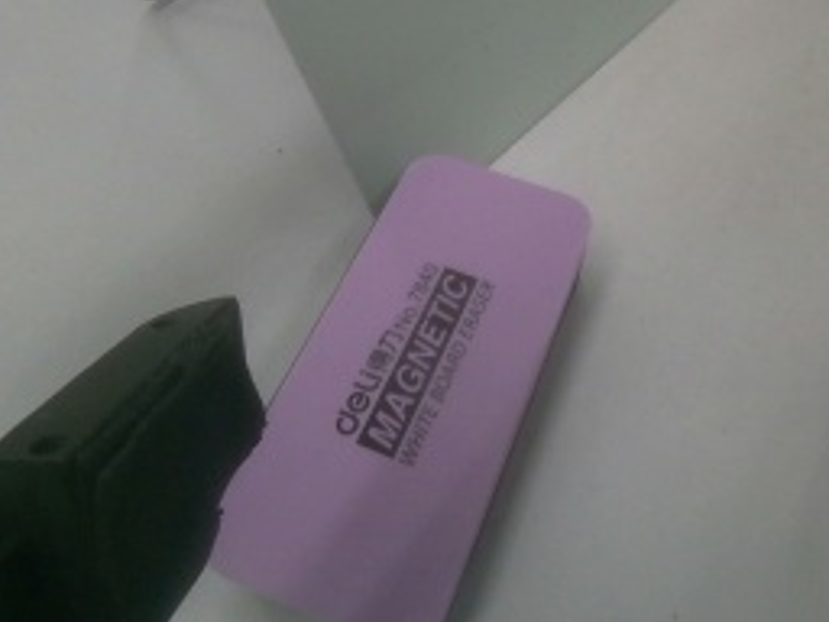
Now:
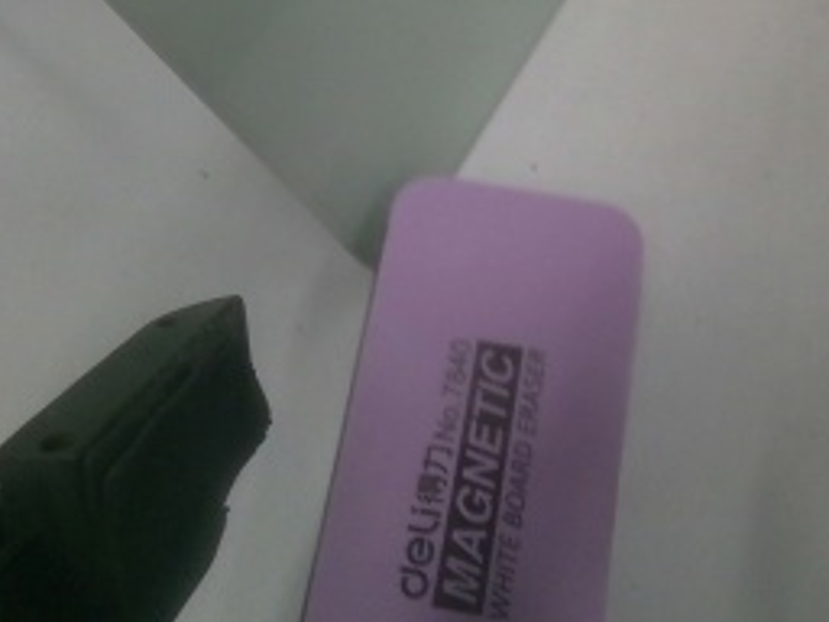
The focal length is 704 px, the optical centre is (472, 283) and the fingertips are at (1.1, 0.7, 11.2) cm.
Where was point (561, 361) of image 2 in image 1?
[506, 294]
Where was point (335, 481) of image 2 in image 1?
[307, 343]
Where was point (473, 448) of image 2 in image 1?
[420, 339]
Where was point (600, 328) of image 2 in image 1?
[542, 276]
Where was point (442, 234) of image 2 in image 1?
[436, 193]
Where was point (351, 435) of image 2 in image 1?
[328, 315]
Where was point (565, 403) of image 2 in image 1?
[501, 324]
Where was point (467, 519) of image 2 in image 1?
[401, 388]
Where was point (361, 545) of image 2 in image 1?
[313, 389]
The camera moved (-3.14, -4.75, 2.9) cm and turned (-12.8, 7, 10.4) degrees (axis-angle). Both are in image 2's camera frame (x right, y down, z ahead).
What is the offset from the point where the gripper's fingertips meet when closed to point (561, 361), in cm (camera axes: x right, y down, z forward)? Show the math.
In image 1: (506, 294)
Lens distortion: small
With the camera's turn undone = (506, 294) rotated by (12.8, -7, -10.4) degrees = (407, 137)
Disparity in y = 137 - 361 = -224 px
Pixels from centre = 137 - 283 = -146 px
Depth = (focal length * move down - pixels from centre * move ahead) / disparity = (704 * (-4.75) - (-146) * 2.9) / (-224) = (-3344 - (-423.4)) / (-224) = -2920.6 / (-224) = 13.0 cm
Right of the camera = (x - centre x) * depth / focal length = (561 - 472) * 13.0 / 704 = 1.6 cm
Down from the camera = (y - centre y) * depth / focal length = (361 - 283) * 13.0 / 704 = 1.4 cm
Offset = (right, down, depth) - fingertips = (1.6, 1.4, 13.0) - (1.1, 0.7, 11.2) = (0.5, 0.7, 1.8) cm
Is that point where the fingertips would close? maybe
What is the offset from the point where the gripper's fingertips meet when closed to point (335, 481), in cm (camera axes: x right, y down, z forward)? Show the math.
In image 1: (307, 343)
Lens distortion: small
With the camera's turn undone = (307, 343) rotated by (12.8, -7, -10.4) degrees = (213, 223)
Disparity in y = 223 - 481 = -258 px
Pixels from centre = 223 - 283 = -60 px
Depth = (focal length * move down - pixels from centre * move ahead) / disparity = (704 * (-4.75) - (-60) * 2.9) / (-258) = (-3344 - (-174)) / (-258) = -3170 / (-258) = 12.3 cm
Right of the camera = (x - centre x) * depth / focal length = (335 - 472) * 12.3 / 704 = -2.4 cm
Down from the camera = (y - centre y) * depth / focal length = (481 - 283) * 12.3 / 704 = 3.5 cm
Offset = (right, down, depth) - fingertips = (-2.4, 3.5, 12.3) - (1.1, 0.7, 11.2) = (-3.5, 2.8, 1.1) cm
Is that point where the fingertips would close? no
